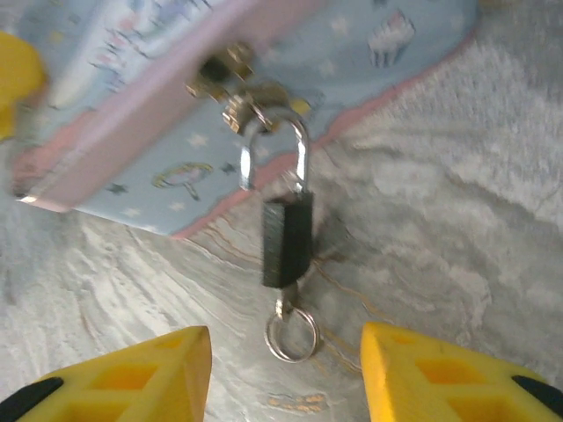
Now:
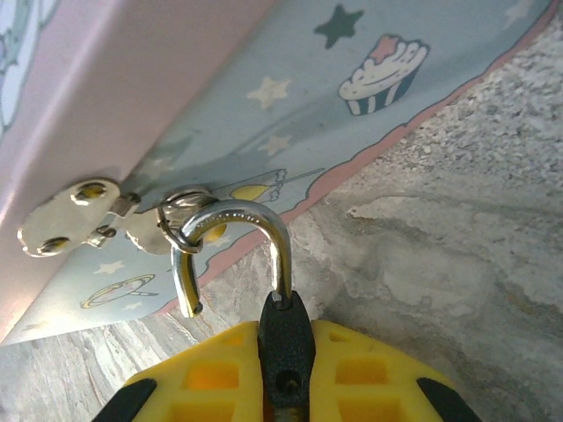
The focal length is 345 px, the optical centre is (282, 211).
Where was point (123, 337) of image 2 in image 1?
[132, 269]
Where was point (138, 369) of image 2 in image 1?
[145, 293]
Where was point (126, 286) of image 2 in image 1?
[191, 172]
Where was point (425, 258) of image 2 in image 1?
[402, 167]
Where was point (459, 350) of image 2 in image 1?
[422, 217]
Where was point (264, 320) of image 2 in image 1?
moved
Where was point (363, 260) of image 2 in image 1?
[361, 174]
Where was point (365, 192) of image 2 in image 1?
[364, 133]
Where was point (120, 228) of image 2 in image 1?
[230, 95]
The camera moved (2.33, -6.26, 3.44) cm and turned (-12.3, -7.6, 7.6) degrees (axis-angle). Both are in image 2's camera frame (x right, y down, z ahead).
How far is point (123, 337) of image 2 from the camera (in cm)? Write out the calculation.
In image 1: (132, 269)
Lens distortion: small
With the camera's turn undone = (132, 269) rotated by (12.3, 7.6, -7.6) degrees = (189, 209)
Shift in y = 209 − 337 = -128 px
Pixels from centre = 209 − 211 = -2 px
Depth = (focal length × move down − pixels from centre × move ahead) ÷ shift = (345 × (-6.26) − (-2) × 3.44) ÷ (-128) = (-2159.7 − (-6.88)) ÷ (-128) = -2152.82 ÷ (-128) = 16.8 cm
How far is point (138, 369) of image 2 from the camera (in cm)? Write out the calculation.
In image 1: (145, 293)
Lens distortion: small
With the camera's turn undone = (145, 293) rotated by (12.3, 7.6, -7.6) degrees = (205, 229)
Shift in y = 229 − 369 = -140 px
Pixels from centre = 229 − 211 = 18 px
Depth = (focal length × move down − pixels from centre × move ahead) ÷ shift = (345 × (-6.26) − 18 × 3.44) ÷ (-140) = (-2159.7 − 61.92) ÷ (-140) = -2221.62 ÷ (-140) = 15.9 cm
